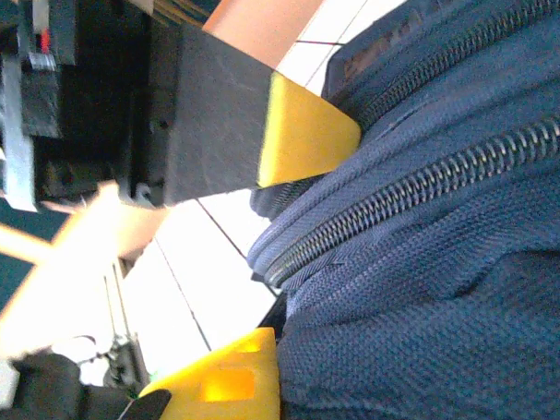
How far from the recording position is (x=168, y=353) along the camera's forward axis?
453 mm

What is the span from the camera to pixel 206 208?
0.548 m

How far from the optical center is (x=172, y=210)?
0.618m

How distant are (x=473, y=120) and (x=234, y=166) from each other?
6.8 cm

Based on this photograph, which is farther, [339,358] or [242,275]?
[242,275]

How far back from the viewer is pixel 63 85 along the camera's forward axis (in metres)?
0.098

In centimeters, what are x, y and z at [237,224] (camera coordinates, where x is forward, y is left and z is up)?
(47.4, 5.5, -1.9)

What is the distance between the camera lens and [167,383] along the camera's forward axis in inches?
2.58

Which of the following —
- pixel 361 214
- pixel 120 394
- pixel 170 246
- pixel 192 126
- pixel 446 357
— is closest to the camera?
pixel 446 357

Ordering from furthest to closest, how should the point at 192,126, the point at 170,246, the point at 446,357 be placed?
the point at 170,246
the point at 192,126
the point at 446,357

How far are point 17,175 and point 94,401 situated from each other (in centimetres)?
38.8

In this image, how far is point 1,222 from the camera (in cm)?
56.8

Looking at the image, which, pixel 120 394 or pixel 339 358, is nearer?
pixel 339 358

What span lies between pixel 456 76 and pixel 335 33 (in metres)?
0.468

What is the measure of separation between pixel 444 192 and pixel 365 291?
2.8cm

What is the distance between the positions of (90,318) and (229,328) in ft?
1.253

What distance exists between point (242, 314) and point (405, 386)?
0.350m

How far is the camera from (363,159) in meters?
0.095

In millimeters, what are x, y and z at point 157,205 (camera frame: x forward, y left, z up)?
(130, 44, 2)

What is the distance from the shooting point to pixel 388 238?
3.33 inches

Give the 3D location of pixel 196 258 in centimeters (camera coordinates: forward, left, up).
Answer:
(50.2, 11.5, -6.8)

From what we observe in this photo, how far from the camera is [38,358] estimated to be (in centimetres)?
37.6
